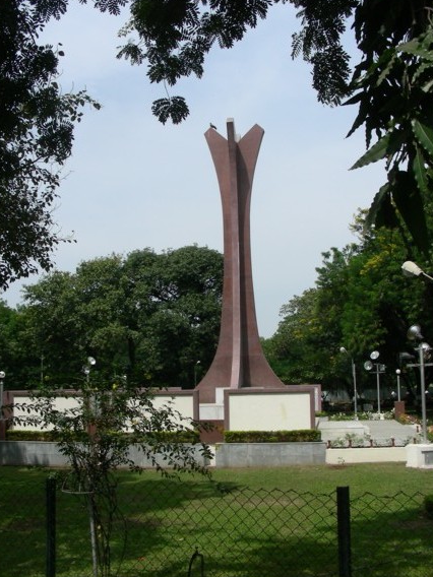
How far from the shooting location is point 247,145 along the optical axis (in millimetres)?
27199

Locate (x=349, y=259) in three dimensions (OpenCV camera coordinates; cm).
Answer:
(692, -151, 4053)

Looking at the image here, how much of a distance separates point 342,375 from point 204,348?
8.96m

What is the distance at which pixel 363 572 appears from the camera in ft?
22.0

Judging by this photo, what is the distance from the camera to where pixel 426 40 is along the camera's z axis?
3404 mm

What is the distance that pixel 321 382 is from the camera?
54.7m

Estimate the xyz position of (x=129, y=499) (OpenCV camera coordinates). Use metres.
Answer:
(-1.35, 3.28, 12.08)

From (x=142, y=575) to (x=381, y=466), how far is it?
399 inches

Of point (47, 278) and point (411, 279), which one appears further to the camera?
point (47, 278)

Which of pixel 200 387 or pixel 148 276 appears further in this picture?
pixel 148 276

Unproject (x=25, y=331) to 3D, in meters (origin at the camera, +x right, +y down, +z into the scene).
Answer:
(-10.44, 2.37, 42.54)

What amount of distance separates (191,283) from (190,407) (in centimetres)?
2819

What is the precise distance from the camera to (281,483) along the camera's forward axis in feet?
45.1

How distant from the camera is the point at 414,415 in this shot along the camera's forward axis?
116 feet

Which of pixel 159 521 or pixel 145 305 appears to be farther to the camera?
pixel 145 305

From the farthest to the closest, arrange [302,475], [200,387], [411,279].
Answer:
[411,279]
[200,387]
[302,475]

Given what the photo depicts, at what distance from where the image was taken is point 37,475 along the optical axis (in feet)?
54.0

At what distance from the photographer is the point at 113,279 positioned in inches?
1712

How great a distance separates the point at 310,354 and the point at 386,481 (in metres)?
33.5

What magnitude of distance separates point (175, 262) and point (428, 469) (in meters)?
32.9

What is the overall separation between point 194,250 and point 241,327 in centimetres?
2077

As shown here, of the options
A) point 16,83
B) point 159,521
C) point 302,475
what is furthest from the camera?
point 302,475

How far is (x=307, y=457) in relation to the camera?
54.9 ft
